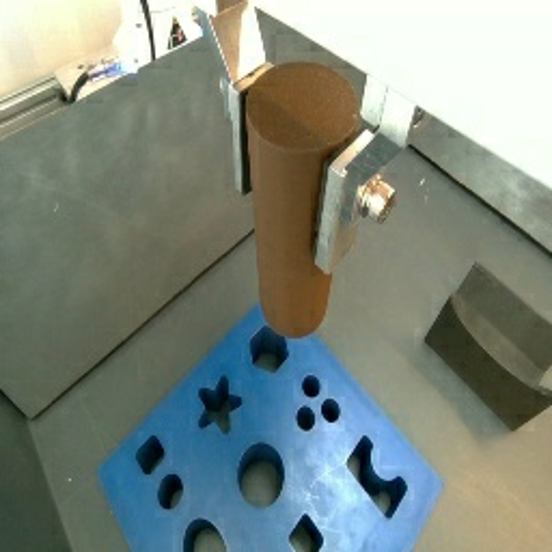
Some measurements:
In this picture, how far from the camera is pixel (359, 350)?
421 millimeters.
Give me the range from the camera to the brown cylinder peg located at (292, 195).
Estimated at 124 millimeters.
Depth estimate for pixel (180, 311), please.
It's roughly 444 millimeters from the lens.
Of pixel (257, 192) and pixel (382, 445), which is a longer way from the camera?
Pixel (382, 445) lies farther out.
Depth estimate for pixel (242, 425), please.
Maybe 328 millimeters.
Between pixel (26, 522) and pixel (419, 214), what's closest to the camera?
Pixel (26, 522) is closest.
